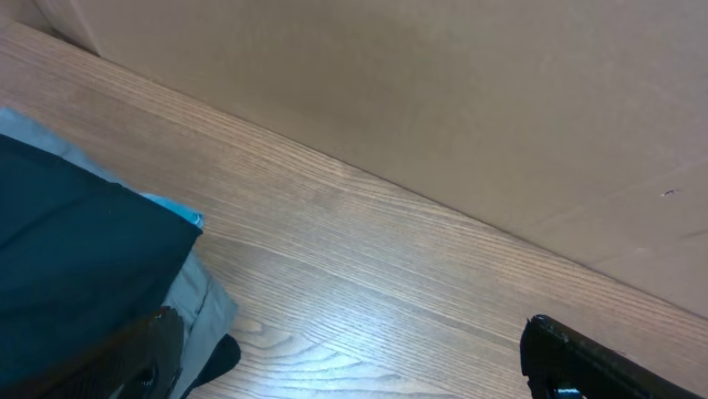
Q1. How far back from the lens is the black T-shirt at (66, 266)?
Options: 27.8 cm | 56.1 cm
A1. 27.8 cm

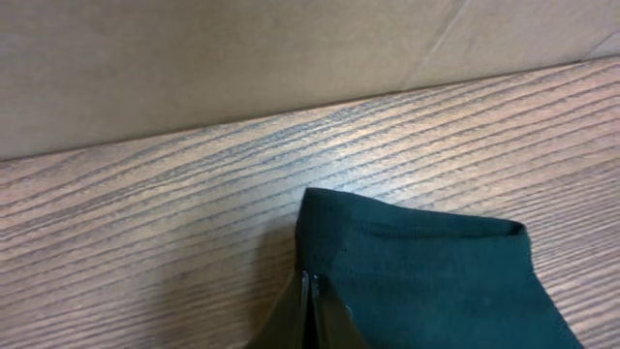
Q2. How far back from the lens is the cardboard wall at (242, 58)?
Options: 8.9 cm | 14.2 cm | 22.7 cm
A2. 14.2 cm

